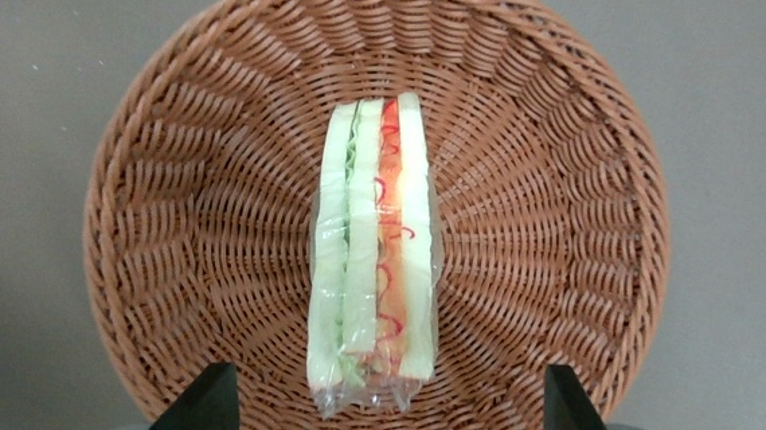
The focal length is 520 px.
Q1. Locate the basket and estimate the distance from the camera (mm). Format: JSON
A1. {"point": [175, 212], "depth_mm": 287}

